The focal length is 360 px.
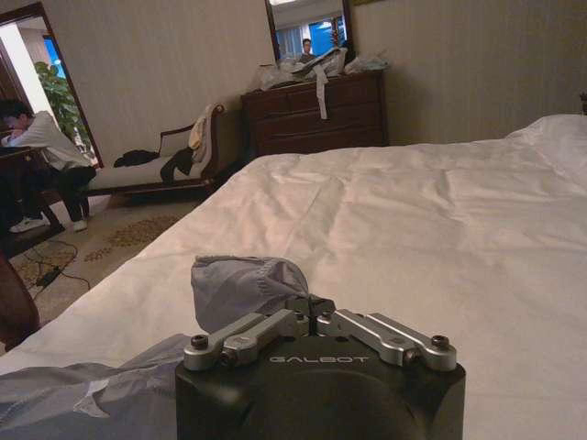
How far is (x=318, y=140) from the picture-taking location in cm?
305.1

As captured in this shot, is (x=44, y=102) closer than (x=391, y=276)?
No

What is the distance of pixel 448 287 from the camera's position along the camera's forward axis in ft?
1.833

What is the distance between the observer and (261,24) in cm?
326.4

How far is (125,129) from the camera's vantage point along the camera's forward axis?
13.432 ft

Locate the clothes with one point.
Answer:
[243, 284]

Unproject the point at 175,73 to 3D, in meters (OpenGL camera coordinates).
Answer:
(-1.165, 1.535, -3.674)

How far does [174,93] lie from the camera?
3758 millimetres

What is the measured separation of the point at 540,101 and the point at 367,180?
8.998 ft

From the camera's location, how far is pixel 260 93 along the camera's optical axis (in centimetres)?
301.4

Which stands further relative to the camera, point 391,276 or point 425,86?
point 425,86

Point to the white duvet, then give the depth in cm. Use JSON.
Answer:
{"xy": [413, 211], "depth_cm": 85.9}

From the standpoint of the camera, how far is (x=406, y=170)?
116.3 centimetres

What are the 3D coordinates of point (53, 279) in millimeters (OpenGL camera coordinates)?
(-1597, -385, -2415)

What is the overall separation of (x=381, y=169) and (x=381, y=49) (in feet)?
7.685

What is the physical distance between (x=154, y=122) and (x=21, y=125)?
1211 millimetres

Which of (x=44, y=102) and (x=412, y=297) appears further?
(x=44, y=102)

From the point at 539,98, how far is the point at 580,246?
3.051 m

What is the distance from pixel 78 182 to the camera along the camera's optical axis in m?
3.494
